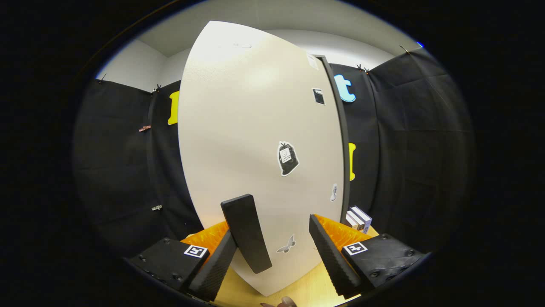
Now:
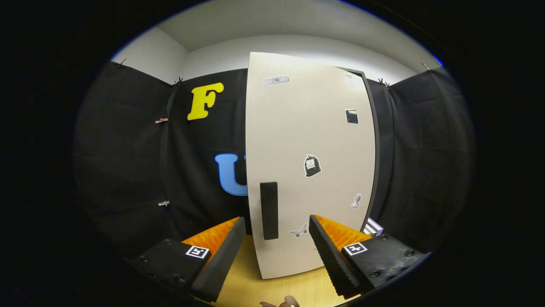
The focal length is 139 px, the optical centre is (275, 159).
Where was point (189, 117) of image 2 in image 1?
[169, 122]
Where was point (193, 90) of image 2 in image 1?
[171, 95]
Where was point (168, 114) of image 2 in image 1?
[150, 122]
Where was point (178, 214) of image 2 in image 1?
[171, 217]
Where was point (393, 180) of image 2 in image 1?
[382, 166]
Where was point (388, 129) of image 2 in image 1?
[372, 114]
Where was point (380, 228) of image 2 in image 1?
[369, 219]
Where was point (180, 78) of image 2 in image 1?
[158, 85]
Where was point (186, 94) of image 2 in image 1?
[165, 100]
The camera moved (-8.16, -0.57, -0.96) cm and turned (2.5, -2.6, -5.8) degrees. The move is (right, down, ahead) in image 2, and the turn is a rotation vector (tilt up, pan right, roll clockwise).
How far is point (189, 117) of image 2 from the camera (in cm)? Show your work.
Match in image 1: (169, 122)
Lens distortion: too large to triangulate
Depth by eye ≈ 78.1 cm
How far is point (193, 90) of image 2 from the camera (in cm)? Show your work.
Match in image 1: (171, 95)
Lens distortion: too large to triangulate
Depth by eye ≈ 76.3 cm
